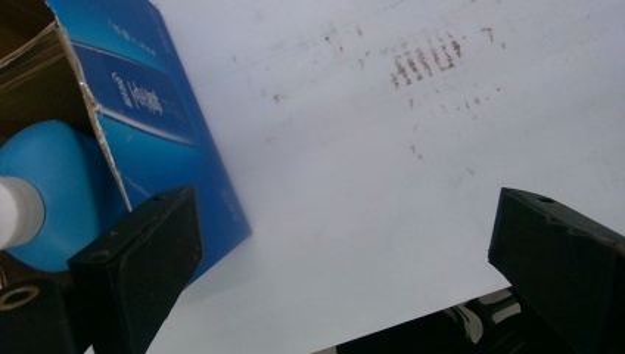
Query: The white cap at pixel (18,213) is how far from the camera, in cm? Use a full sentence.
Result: The distance between the lens and the white cap at pixel (18,213) is 13.9cm.
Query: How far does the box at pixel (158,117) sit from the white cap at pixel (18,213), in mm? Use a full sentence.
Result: As the crow flies, the white cap at pixel (18,213) to the box at pixel (158,117) is 106mm.
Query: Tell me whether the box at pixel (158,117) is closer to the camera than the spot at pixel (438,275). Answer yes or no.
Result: yes
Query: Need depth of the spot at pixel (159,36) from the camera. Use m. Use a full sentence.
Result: The estimated depth of the spot at pixel (159,36) from the camera is 0.290m.
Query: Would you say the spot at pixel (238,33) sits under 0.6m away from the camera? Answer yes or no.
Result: yes
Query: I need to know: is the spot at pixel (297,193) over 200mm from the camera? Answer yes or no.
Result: yes
